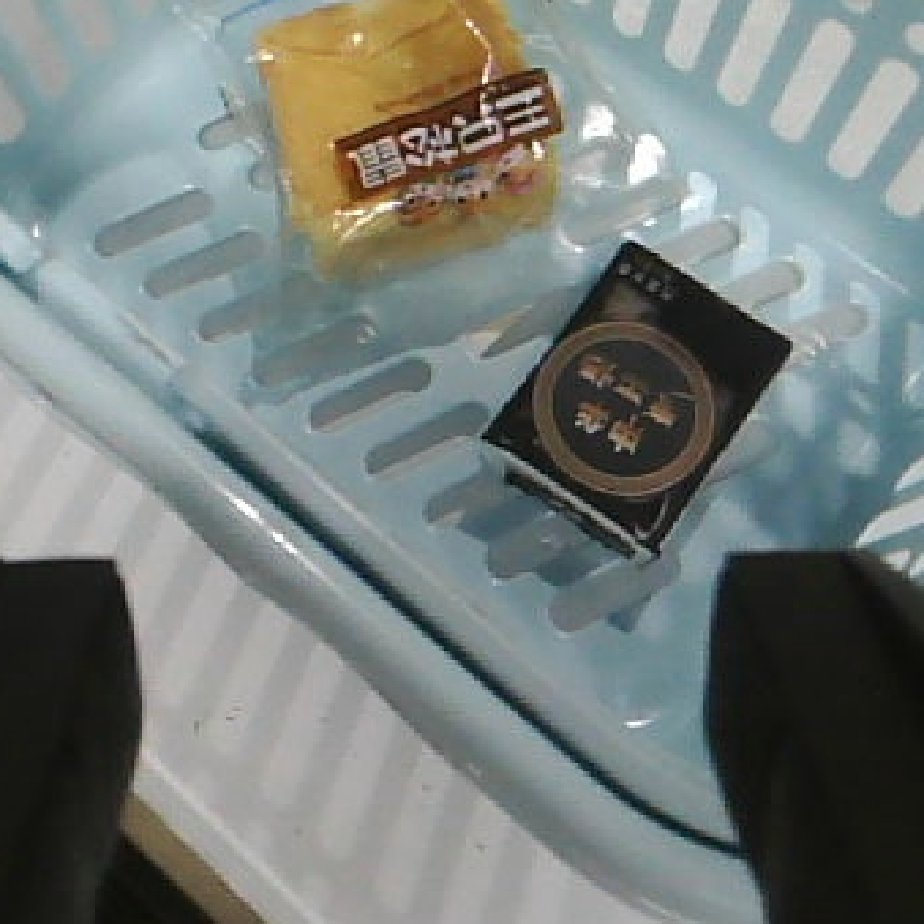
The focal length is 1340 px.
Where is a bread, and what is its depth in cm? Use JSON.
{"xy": [402, 129], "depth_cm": 36.9}
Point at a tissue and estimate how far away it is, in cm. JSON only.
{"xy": [639, 410], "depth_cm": 35.9}
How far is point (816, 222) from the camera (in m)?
0.40
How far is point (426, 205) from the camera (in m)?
0.36
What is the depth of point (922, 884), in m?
0.08
